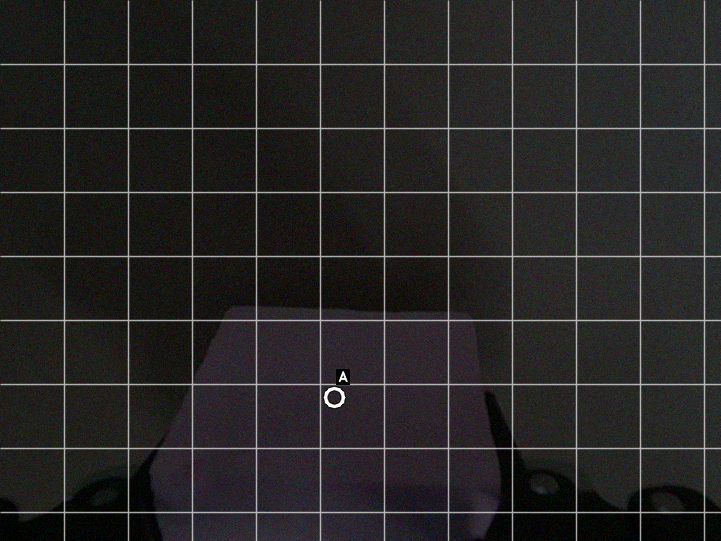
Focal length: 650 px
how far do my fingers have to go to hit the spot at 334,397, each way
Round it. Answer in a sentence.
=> The fingertips will meet the spot at 334,397 after a gripper-frame move of 0 inches to the left, 1 inch up and 1 inch back.
